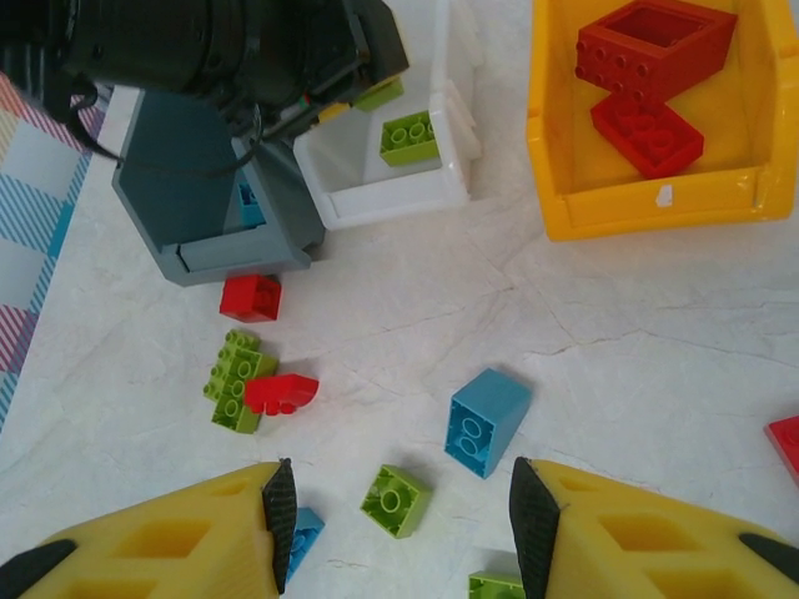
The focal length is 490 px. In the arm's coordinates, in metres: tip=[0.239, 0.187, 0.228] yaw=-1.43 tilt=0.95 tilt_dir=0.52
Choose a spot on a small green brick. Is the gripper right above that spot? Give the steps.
Small green brick: at (397, 498)
Spot straight below the gripper: (582, 500)
Offset right in the image ≈ -0.110 m
Offset up in the image ≈ 0.003 m
Image right, in the arm's axes = (cos(yaw), sin(yaw)) = (cos(-1.43), sin(-1.43)) = (0.140, -0.990)
Image up, in the arm's axes = (-sin(yaw), cos(yaw)) = (0.990, 0.140)
Move = offset right × image right + offset up × image up = -0.110 × (0.140, -0.990) + 0.003 × (0.990, 0.140) = (-0.012, 0.109) m
Target = tip + move = (0.239, 0.187) + (-0.012, 0.109) = (0.227, 0.296) m
Distance to move = √((-0.012)² + 0.109²) = 0.110 m
Lined up (within 0.02 m)? 0.110 ≥ 0.02, so no
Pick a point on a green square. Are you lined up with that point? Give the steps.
Green square: at (231, 414)
Spot straight below the gripper: (582, 500)
Offset right in the image ≈ -0.254 m
Offset up in the image ≈ 0.067 m
Image right, in the arm's axes = (cos(yaw), sin(yaw)) = (cos(-1.43), sin(-1.43)) = (0.140, -0.990)
Image up, in the arm's axes = (-sin(yaw), cos(yaw)) = (0.990, 0.140)
Move = offset right × image right + offset up × image up = -0.254 × (0.140, -0.990) + 0.067 × (0.990, 0.140) = (0.031, 0.261) m
Target = tip + move = (0.239, 0.187) + (0.031, 0.261) = (0.270, 0.448) m
Distance to move = √(0.031² + 0.261²) = 0.263 m
Lined up (within 0.02 m)? 0.263 ≥ 0.02, so no
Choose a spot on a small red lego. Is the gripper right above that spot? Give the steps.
Small red lego: at (251, 298)
Spot straight below the gripper: (582, 500)
Offset right in the image ≈ -0.233 m
Offset up in the image ≈ 0.158 m
Image right, in the arm's axes = (cos(yaw), sin(yaw)) = (cos(-1.43), sin(-1.43)) = (0.140, -0.990)
Image up, in the arm's axes = (-sin(yaw), cos(yaw)) = (0.990, 0.140)
Move = offset right × image right + offset up × image up = -0.233 × (0.140, -0.990) + 0.158 × (0.990, 0.140) = (0.124, 0.253) m
Target = tip + move = (0.239, 0.187) + (0.124, 0.253) = (0.363, 0.440) m
Distance to move = √(0.124² + 0.253²) = 0.282 m
Lined up (within 0.02 m)? 0.282 ≥ 0.02, so no
